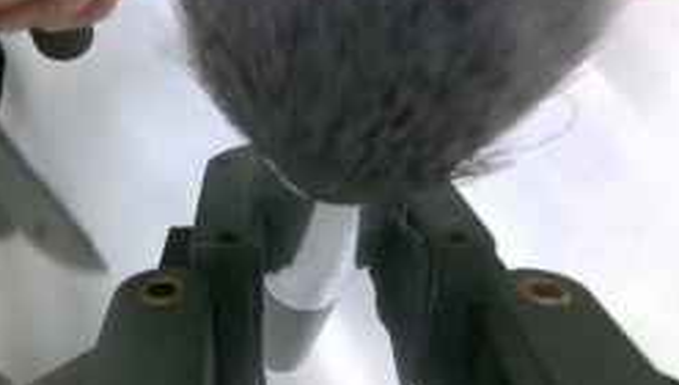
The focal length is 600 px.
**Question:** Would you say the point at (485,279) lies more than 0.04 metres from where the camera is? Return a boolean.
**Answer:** true

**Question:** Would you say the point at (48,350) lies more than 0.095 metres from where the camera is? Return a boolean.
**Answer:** true

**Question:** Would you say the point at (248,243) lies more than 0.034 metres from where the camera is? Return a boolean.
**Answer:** true

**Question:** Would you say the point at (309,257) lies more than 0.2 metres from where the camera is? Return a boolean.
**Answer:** false

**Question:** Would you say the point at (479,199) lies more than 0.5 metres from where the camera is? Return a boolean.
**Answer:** false

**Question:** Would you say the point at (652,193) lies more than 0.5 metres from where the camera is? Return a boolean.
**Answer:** false

